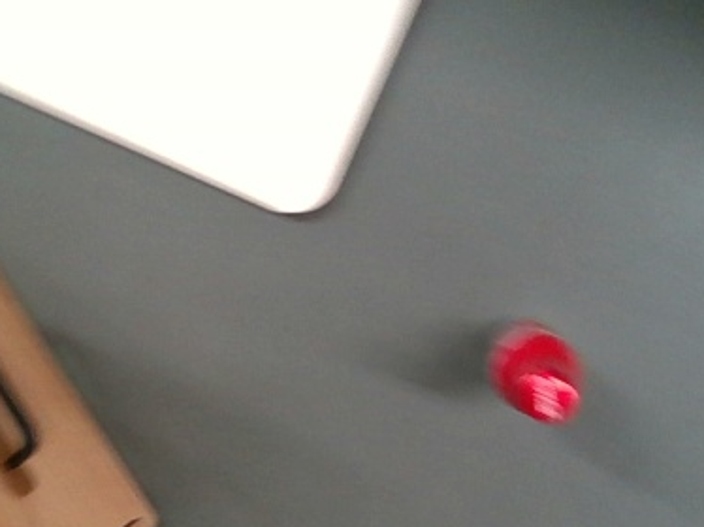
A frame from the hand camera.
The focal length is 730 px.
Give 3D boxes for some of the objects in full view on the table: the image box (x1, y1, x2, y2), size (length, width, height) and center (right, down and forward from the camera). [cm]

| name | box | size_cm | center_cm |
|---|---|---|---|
| red cylindrical object | [488, 322, 582, 425] | [4.8, 3.9, 18.8] | [11.5, 6.1, 47.4] |

